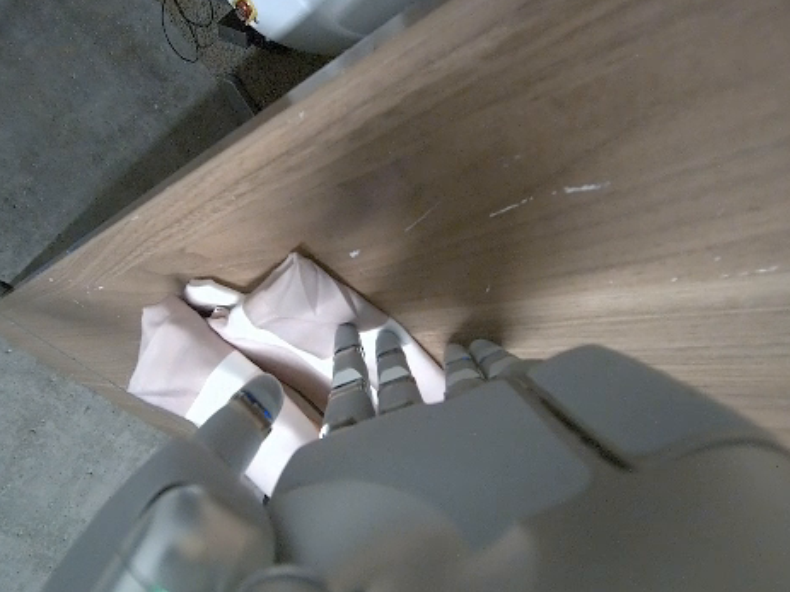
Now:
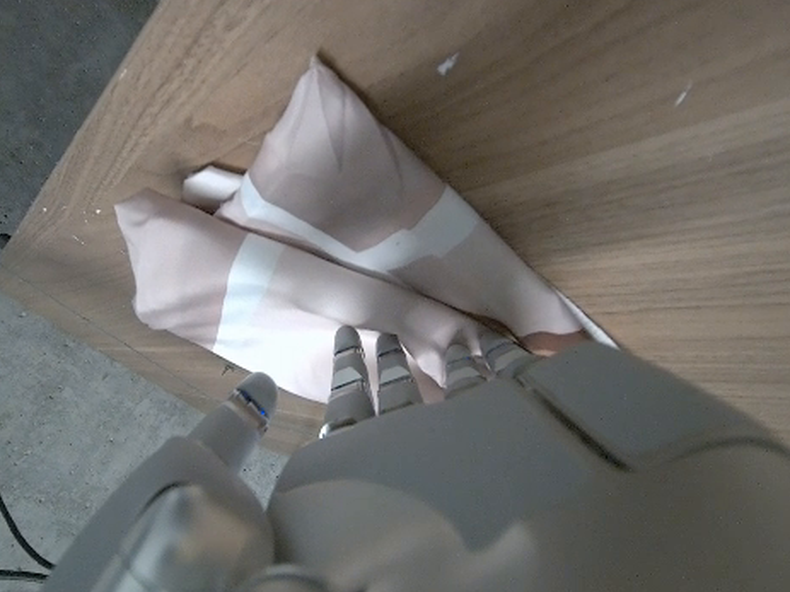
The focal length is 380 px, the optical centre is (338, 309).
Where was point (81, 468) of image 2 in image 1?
[60, 501]
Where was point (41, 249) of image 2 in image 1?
[40, 305]
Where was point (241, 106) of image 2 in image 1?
[222, 249]
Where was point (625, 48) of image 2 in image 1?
[451, 263]
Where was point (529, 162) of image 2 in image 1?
[414, 306]
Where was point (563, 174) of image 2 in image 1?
[436, 315]
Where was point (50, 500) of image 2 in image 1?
[28, 534]
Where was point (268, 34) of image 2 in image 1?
[241, 219]
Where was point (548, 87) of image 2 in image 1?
[415, 273]
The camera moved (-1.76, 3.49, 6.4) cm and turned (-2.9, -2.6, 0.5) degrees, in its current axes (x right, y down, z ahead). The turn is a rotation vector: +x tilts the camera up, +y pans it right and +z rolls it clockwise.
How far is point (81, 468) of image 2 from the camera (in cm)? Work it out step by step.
In image 1: (60, 501)
Lens distortion: small, but non-square pixels can throw off triangulation
Depth ≈ 80.1 cm
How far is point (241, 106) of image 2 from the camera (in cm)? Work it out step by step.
In image 1: (222, 249)
Lens distortion: small, but non-square pixels can throw off triangulation
Depth ≈ 15.9 cm
